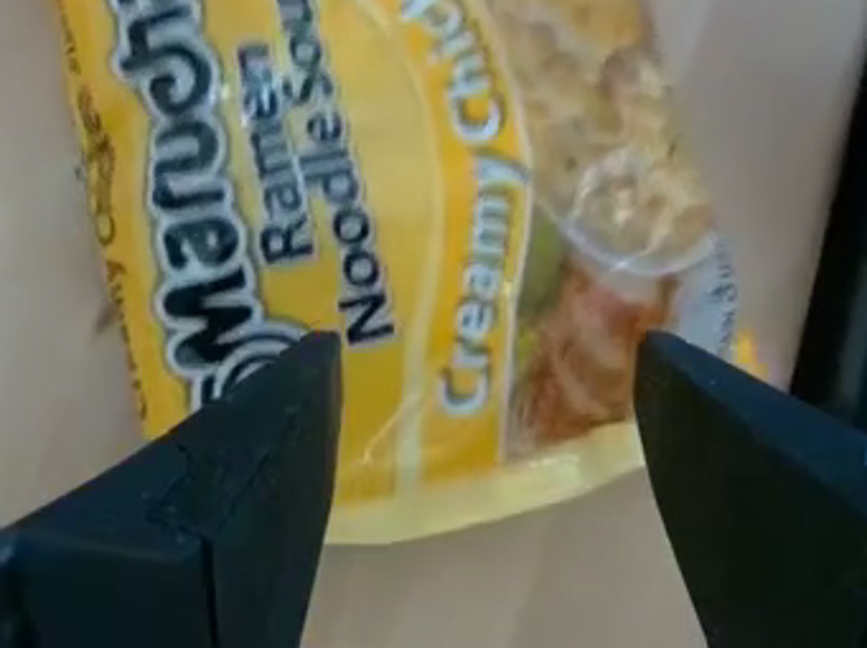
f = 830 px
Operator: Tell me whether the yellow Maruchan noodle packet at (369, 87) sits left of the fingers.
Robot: yes
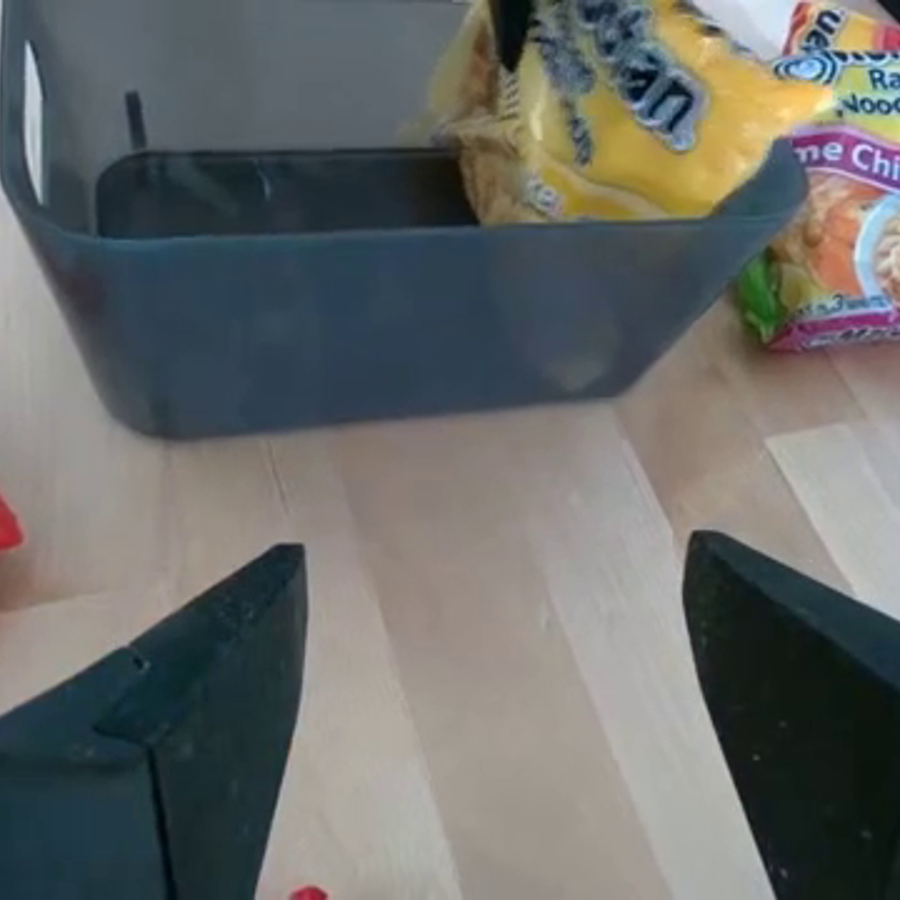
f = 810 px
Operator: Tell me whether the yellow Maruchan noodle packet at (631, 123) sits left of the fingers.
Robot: no
